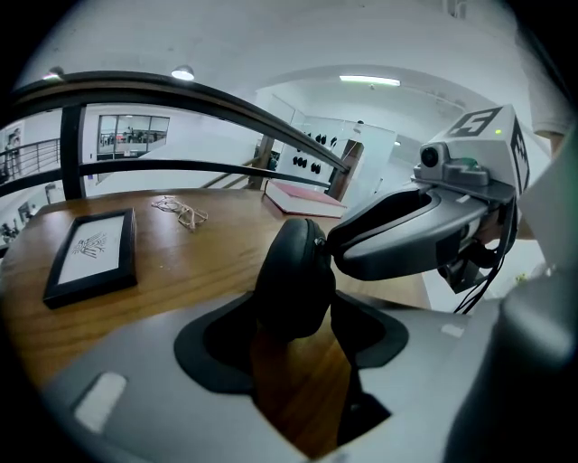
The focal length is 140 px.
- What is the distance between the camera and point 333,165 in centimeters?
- 98.5 centimetres
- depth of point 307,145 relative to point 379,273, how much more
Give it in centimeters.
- 56.6 centimetres
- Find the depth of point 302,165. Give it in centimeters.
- 367.2 centimetres
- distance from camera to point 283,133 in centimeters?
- 50.3 centimetres
